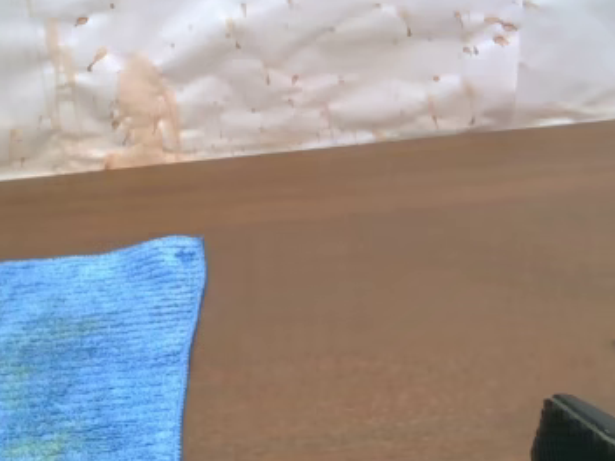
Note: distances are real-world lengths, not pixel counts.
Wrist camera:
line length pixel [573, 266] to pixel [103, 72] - 45.7 cm
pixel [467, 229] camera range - 46.2 cm
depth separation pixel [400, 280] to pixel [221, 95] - 17.4 cm
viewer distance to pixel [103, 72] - 55.8 cm
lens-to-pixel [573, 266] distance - 41.4 cm
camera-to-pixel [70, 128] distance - 58.1 cm
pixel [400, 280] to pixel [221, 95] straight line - 29.2 cm
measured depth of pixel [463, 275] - 41.1 cm
